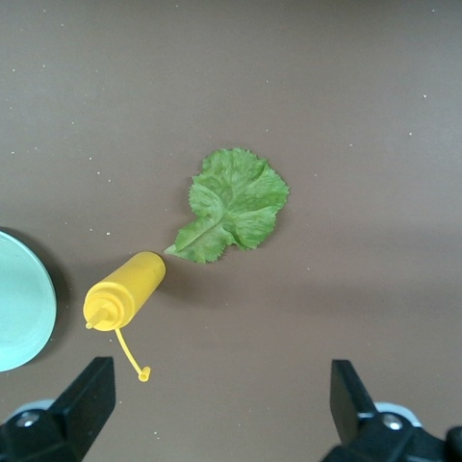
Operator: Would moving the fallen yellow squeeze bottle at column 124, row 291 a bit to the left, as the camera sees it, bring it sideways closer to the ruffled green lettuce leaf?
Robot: no
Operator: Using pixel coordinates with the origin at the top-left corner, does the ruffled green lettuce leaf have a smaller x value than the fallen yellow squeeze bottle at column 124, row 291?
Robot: no
